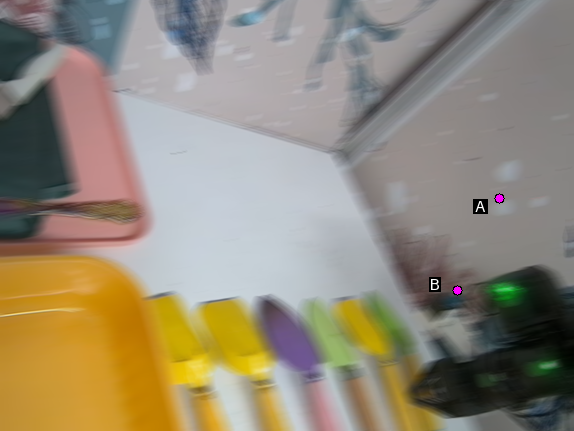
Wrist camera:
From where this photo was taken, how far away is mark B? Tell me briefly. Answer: 30.3 in.
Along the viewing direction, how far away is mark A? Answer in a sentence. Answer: The camera is 28.9 in from mark A.
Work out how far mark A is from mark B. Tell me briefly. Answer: Just about 6.8 in.
